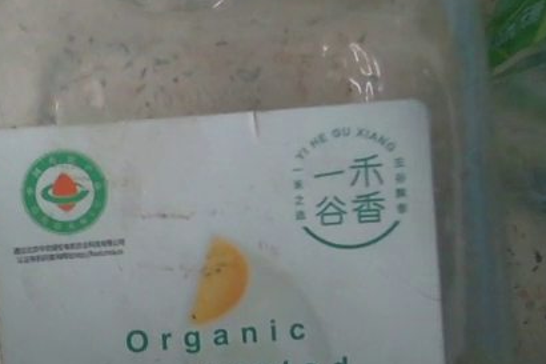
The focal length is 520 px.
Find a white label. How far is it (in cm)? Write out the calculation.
Position in the image: (205, 282)
Edges: (2, 340), (439, 309)
Size in pixels = √((439 - 2)² + (340 - 309)²) = 438 px
Physical size ≈ 6.1 cm
Distance from the camera = focal length × physical size / size in pixels = 520 × 6.1 / 438 = 7.2 cm
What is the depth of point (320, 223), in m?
0.072
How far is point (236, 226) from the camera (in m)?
0.072
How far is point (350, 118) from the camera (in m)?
0.072
